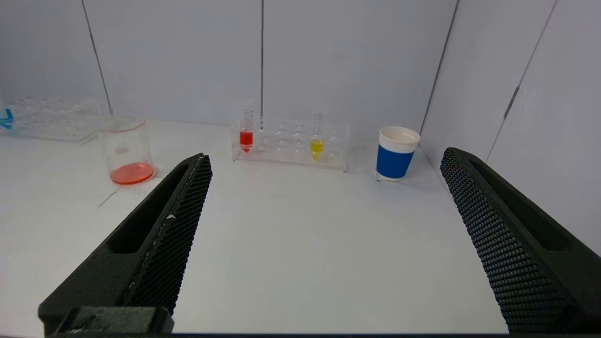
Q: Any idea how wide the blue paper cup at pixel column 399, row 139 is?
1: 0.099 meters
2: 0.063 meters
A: 2
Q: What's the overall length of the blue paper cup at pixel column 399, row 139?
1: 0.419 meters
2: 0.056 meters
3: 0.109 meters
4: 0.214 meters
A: 3
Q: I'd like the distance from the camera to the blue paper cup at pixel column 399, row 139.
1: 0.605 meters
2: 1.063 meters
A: 1
